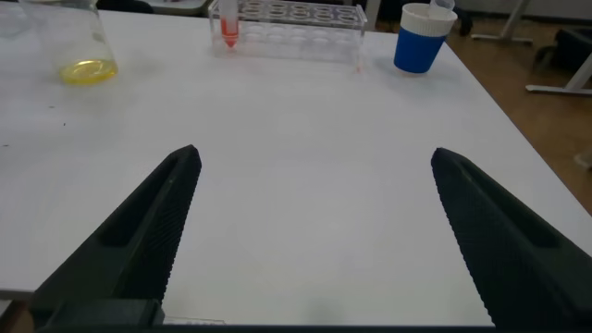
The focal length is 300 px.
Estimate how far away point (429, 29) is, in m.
0.424
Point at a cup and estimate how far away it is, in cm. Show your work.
Pixel: (424, 30)
Endpoints: (399, 34), (443, 42)
Apparent span = √((443 - 399)² + (42 - 34)²) = 45 px
Real span ≈ 6.6 cm
Depth = focal length × real span / apparent span = 300 × 6.6 / 45 = 44.0 cm
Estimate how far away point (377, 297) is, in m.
0.226
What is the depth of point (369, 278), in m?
0.237
